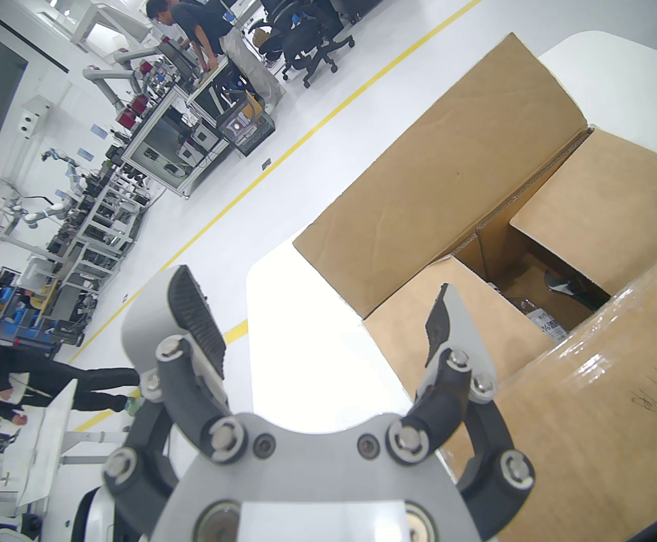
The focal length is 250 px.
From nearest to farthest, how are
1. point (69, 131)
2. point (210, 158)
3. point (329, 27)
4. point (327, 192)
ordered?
1. point (327, 192)
2. point (329, 27)
3. point (210, 158)
4. point (69, 131)

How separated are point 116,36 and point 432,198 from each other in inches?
243.99

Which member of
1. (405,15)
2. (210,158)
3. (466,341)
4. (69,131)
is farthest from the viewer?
(69,131)

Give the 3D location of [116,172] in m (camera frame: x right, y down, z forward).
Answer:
(-3.618, -1.791, 4.147)

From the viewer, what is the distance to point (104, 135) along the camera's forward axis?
4142 mm

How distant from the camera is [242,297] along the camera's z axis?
178.3 centimetres

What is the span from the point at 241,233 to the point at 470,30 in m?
2.26

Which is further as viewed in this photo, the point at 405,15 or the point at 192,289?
the point at 405,15

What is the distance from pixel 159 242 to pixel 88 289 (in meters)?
1.95

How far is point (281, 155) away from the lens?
2.32m

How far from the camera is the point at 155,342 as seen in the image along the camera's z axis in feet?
0.27

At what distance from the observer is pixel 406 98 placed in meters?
1.63

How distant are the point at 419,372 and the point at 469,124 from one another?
9.84 inches

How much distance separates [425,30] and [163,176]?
3279 mm

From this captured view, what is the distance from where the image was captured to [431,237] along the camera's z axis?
10.24 inches

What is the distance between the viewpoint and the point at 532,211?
24.4cm

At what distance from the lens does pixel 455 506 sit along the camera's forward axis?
0.05 metres

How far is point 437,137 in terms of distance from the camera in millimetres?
246

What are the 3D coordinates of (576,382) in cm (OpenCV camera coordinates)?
(17.9, 7.6, 15.6)

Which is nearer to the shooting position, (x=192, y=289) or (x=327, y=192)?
(x=192, y=289)

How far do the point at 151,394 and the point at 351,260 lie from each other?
0.747 feet

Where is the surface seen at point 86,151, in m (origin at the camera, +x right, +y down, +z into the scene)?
(-4.164, -2.173, 4.058)

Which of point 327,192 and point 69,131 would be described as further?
point 69,131
